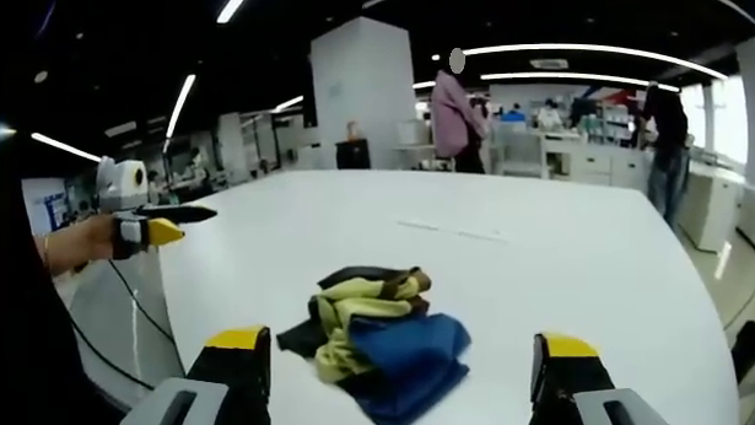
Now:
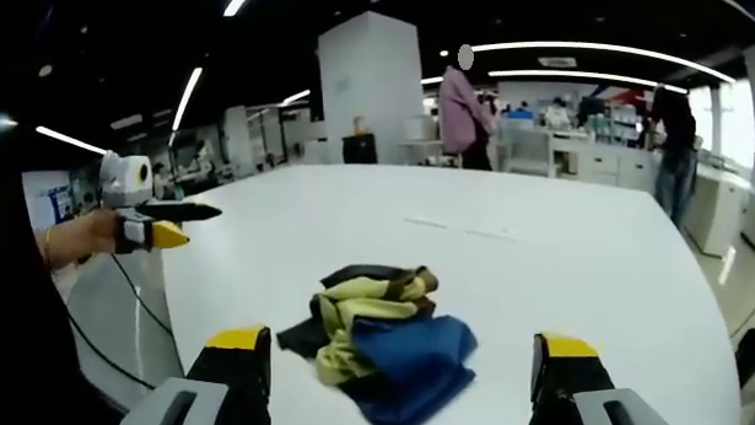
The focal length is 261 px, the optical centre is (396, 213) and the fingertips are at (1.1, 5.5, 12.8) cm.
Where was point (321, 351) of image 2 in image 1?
[319, 350]
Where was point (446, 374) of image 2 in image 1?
[440, 369]
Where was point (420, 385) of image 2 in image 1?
[415, 380]
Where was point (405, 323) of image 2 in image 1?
[400, 321]
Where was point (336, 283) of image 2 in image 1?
[333, 284]
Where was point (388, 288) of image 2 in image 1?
[383, 287]
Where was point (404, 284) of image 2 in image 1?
[398, 284]
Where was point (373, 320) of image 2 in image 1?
[369, 318]
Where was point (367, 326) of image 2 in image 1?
[364, 324]
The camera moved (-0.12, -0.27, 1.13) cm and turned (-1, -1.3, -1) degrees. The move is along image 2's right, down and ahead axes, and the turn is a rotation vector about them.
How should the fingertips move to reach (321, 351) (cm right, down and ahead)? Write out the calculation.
In image 1: (319, 350)
Lens distortion: too large to triangulate
Depth ≈ 25.0 cm
Right of the camera ≈ -8.3 cm
Down from the camera ≈ 15.2 cm
Offset = (right, down, depth) − fingertips = (-8.3, 15.2, 25.0) − (1.1, 5.5, 12.8) = (-9.4, 9.7, 12.2) cm
Would the fingertips close on that exact spot? no
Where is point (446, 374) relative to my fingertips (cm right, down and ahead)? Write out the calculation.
In image 1: (440, 369)
Lens distortion: too large to triangulate
Depth ≈ 20.9 cm
Right of the camera ≈ 4.7 cm
Down from the camera ≈ 15.1 cm
Offset = (right, down, depth) − fingertips = (4.7, 15.1, 20.9) − (1.1, 5.5, 12.8) = (3.6, 9.6, 8.1) cm
Would the fingertips close on that exact spot? no
